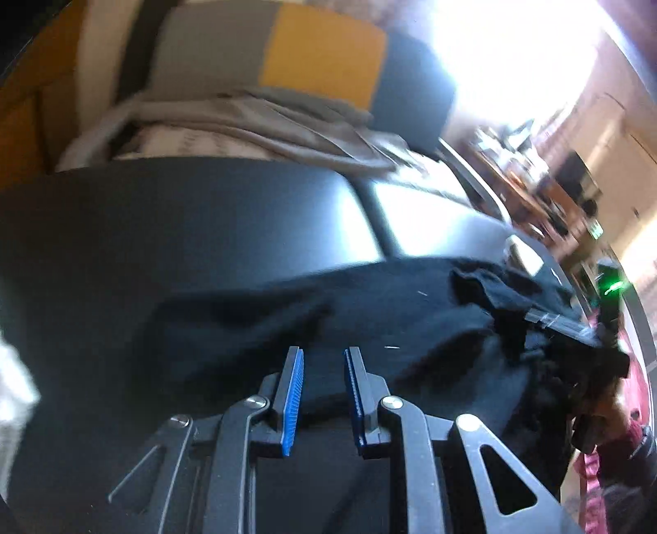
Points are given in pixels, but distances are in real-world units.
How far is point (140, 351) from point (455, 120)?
1599 millimetres

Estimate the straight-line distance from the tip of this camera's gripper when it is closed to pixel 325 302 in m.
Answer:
0.07

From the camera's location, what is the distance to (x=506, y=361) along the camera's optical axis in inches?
8.87

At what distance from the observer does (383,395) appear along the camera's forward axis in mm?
85

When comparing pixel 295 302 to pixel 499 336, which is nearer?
pixel 295 302

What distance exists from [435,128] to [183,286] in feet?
3.56

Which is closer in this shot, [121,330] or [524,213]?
[121,330]

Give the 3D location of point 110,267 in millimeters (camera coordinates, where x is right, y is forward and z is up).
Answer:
(-193, 170, 16)

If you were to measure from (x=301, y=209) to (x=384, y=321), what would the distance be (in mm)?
161

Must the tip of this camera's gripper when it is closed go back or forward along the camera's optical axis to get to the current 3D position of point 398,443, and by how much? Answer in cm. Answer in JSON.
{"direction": "back", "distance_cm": 7.1}

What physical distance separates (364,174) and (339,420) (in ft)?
2.01

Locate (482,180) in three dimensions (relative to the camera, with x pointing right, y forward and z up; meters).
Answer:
(0.618, 0.772, 0.403)

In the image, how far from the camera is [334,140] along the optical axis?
2.028 feet

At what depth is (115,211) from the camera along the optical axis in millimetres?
204

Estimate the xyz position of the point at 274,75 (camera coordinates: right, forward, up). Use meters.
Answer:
(-0.151, 0.581, 0.661)

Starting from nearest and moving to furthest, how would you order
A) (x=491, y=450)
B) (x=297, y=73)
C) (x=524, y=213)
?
(x=491, y=450) → (x=297, y=73) → (x=524, y=213)

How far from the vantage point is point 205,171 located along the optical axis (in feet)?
0.93

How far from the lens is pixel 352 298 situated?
21.5 cm

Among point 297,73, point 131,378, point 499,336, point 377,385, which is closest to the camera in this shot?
point 377,385

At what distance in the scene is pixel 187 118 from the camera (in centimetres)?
47.8

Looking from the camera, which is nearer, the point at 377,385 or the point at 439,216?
the point at 377,385

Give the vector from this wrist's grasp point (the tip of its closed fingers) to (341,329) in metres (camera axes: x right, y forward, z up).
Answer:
(0.014, 0.064, 0.000)

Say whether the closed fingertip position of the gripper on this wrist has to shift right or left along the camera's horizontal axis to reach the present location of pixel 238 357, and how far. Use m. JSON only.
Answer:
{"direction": "left", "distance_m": 0.057}

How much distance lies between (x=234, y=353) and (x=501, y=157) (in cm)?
159.5

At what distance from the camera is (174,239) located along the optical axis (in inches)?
8.22

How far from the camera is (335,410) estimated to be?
0.15 m

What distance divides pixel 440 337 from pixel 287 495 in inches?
7.09
